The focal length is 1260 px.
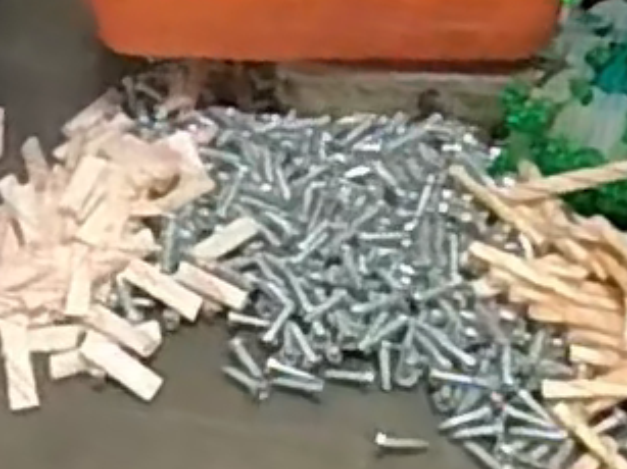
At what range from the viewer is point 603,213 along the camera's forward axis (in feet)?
1.117

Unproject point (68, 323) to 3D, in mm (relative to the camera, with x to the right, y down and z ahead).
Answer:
(-66, 24, 333)

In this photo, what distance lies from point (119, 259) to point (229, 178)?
0.040 meters

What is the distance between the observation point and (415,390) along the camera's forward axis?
1.079 ft

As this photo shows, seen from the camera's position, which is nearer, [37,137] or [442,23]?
[442,23]

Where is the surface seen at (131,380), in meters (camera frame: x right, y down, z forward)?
(-0.047, 0.038, 0.326)

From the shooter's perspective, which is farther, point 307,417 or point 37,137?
point 37,137

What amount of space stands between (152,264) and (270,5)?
7.7 centimetres

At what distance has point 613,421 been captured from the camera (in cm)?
32.3

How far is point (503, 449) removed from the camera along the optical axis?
0.320m

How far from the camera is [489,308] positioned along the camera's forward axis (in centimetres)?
33.0

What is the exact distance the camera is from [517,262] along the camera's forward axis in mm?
332

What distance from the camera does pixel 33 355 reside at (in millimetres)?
329

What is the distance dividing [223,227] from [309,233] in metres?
0.024

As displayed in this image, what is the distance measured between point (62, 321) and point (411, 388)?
9.4 cm

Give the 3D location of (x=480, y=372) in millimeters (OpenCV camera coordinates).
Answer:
(43, 35, 327)

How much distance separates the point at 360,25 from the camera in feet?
1.086

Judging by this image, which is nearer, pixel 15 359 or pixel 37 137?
pixel 15 359

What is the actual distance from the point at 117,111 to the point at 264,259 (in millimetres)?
71

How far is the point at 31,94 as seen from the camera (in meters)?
0.384

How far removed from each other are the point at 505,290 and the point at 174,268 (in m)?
0.088
